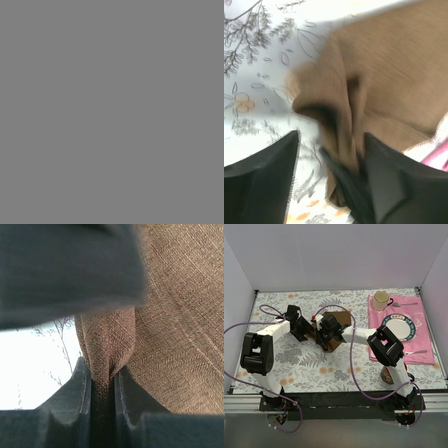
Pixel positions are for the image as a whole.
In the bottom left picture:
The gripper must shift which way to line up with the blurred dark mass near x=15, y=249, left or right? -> left
